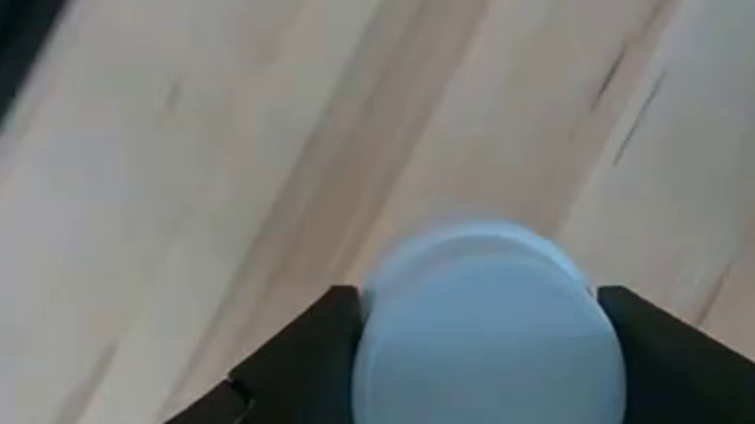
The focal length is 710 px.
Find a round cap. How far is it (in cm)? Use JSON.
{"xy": [386, 388], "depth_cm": 8.3}
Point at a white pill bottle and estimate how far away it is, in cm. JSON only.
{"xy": [492, 368], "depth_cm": 8.4}
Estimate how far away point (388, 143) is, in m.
0.182
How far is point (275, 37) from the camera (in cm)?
18.0
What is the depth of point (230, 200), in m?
0.180
